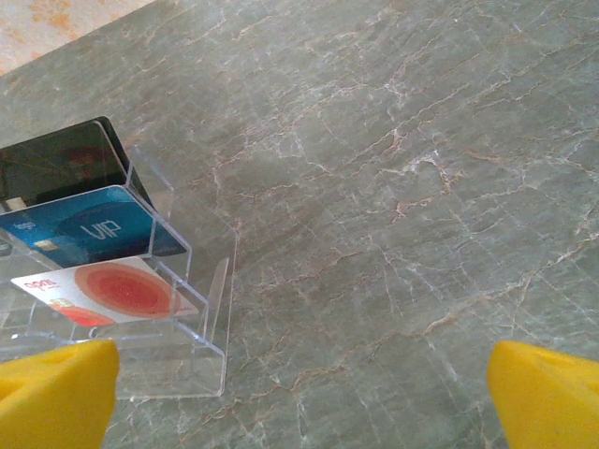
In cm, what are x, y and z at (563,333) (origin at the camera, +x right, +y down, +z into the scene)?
(11.7, 5.0, 16.3)

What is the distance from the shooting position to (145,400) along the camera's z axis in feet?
0.72

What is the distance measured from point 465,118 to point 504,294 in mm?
114

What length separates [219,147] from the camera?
11.73 inches

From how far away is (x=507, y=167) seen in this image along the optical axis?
0.21 m

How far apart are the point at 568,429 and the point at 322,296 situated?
14.8 centimetres

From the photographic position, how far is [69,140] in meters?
0.17

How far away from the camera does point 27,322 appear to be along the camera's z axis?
11.07 inches

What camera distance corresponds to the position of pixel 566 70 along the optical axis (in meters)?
0.22

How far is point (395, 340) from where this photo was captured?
0.19 metres

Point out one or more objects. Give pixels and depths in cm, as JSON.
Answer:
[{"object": "black card", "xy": [61, 159], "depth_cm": 17.8}, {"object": "red-and-white card", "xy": [104, 291], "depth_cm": 19.5}, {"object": "blue card", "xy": [85, 225], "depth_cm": 18.5}]

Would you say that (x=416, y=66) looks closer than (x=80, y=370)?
No

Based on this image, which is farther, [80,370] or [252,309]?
[252,309]

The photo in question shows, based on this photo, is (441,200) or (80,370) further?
(441,200)

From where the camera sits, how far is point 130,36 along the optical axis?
44.8 centimetres

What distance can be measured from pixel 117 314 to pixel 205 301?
5.0 cm

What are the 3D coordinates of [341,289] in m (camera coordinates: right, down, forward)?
(0.021, 0.039, 0.208)

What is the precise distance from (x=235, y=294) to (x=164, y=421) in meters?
0.08
